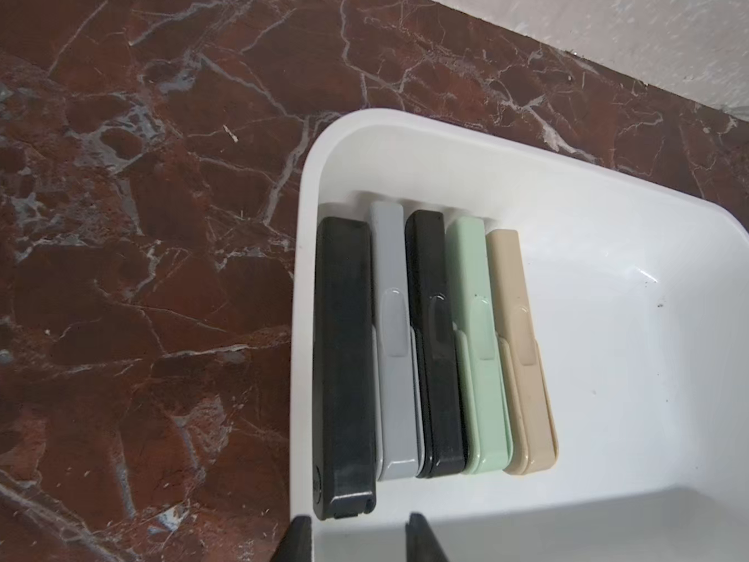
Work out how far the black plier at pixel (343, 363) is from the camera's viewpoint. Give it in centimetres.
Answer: around 18.3 cm
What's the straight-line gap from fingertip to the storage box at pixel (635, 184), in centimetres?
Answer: around 26.1 cm
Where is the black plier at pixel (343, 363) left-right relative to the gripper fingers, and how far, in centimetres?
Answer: left 0.7 cm
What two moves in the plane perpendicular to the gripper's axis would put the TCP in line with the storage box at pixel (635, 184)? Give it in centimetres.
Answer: right 17.6 cm / up 5.6 cm
